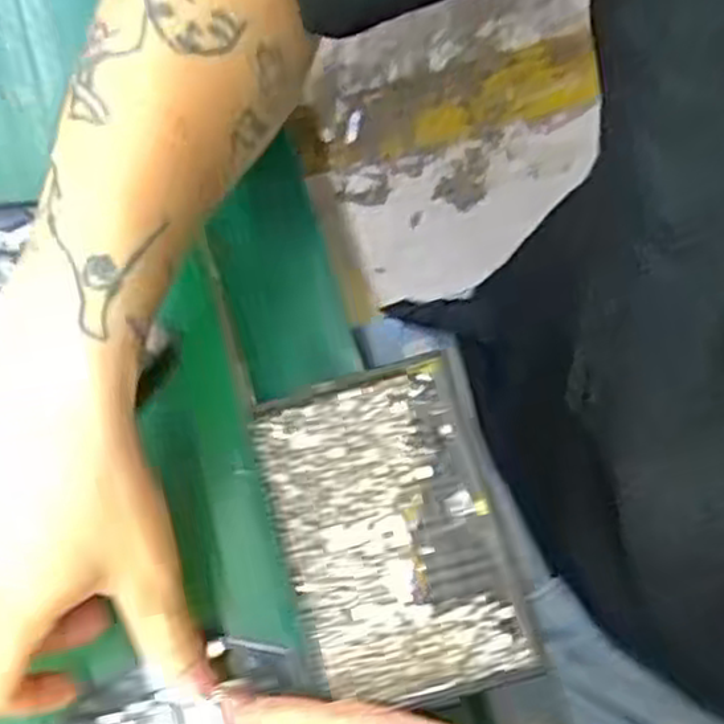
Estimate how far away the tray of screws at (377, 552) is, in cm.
38.1
